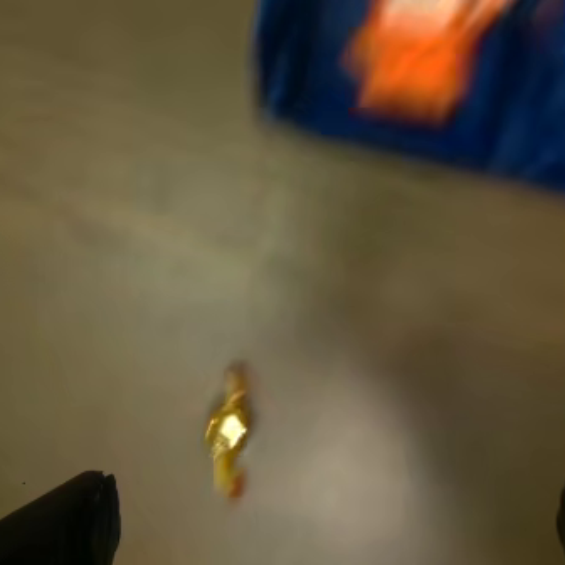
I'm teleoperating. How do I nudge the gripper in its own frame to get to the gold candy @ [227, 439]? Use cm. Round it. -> 6 left, 10 down, 12 forward
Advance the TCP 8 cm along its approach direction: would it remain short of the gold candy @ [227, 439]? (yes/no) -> Yes
